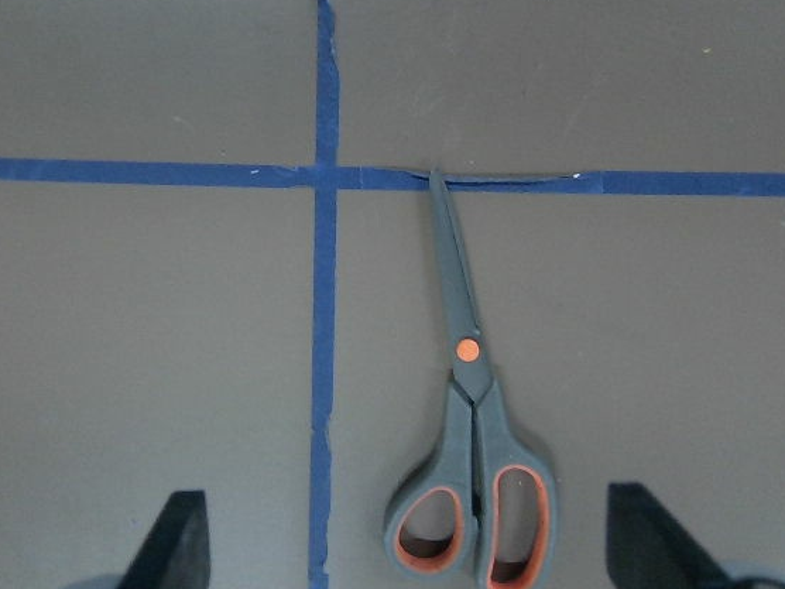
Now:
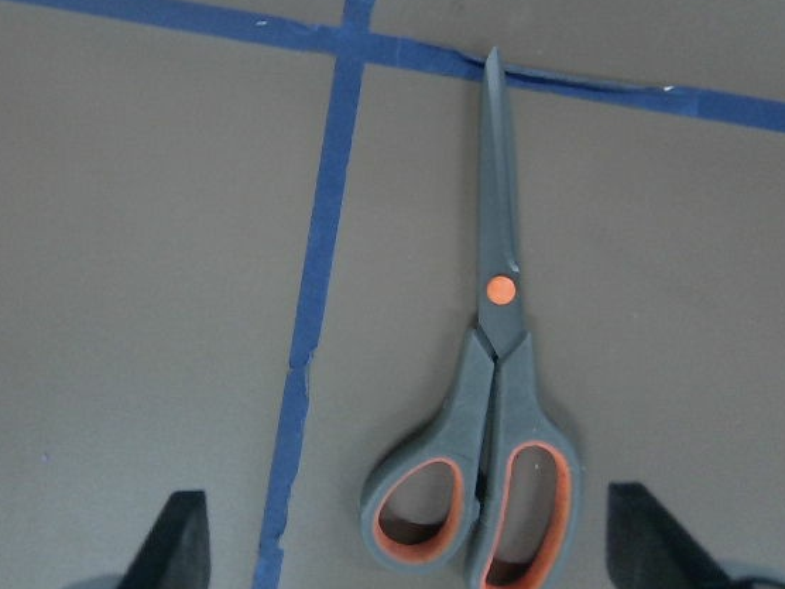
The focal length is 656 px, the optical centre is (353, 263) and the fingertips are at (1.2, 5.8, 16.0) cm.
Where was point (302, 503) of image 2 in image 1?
[338, 535]
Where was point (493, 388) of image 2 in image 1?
[473, 427]
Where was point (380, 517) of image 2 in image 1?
[400, 539]
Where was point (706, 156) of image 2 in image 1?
[616, 222]
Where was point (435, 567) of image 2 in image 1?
[450, 573]
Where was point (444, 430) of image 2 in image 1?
[439, 464]
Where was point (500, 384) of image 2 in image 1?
[478, 423]
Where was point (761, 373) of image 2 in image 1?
[691, 387]
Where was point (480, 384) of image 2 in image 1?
[463, 425]
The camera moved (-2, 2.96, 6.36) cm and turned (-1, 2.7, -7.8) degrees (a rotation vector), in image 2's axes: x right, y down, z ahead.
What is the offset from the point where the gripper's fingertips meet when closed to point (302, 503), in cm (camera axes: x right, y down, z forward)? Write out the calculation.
Same point in image 1: (338, 535)
Lens distortion: small
With the camera's turn undone = (338, 535) rotated by (1, -2.7, 7.8) degrees = (271, 516)
Parallax in x = 271 − 302 = -31 px
Pixels from centre = 271 − 353 = -82 px
Depth = (focal length × move right − pixels from centre × move ahead) / parallax = (656 × (-2) − (-82) × 6.36) / (-31) = (-1312 − (-521.52)) / (-31) = -790.48 / (-31) = 25.5 cm
Right of the camera = (x − centre x) × depth / focal length = (302 − 353) × 25.5 / 656 = -2.0 cm
Down from the camera = (y − centre y) × depth / focal length = (503 − 263) × 25.5 / 656 = 9.3 cm
From the fingertips = (right, down, depth) − fingertips = (-2.0, 9.3, 25.5) − (1.2, 5.8, 16.0) = (-3.2, 3.5, 9.5) cm
Between the fingers? no
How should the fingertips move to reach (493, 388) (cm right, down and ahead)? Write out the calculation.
Same point in image 1: (473, 427)
Lens distortion: small
With the camera's turn undone = (473, 427) rotated by (1, -2.7, 7.8) degrees = (419, 426)
Parallax in x = 419 − 493 = -74 px
Pixels from centre = 419 − 353 = 66 px
Depth = (focal length × move right − pixels from centre × move ahead) / parallax = (656 × (-2) − 66 × 6.36) / (-74) = (-1312 − 419.76) / (-74) = -1731.76 / (-74) = 23.4 cm
Right of the camera = (x − centre x) × depth / focal length = (493 − 353) × 23.4 / 656 = 5.0 cm
Down from the camera = (y − centre y) × depth / focal length = (388 − 263) × 23.4 / 656 = 4.5 cm
From the fingertips = (right, down, depth) − fingertips = (5.0, 4.5, 23.4) − (1.2, 5.8, 16.0) = (3.8, -1.3, 7.4) cm
Between the fingers? no
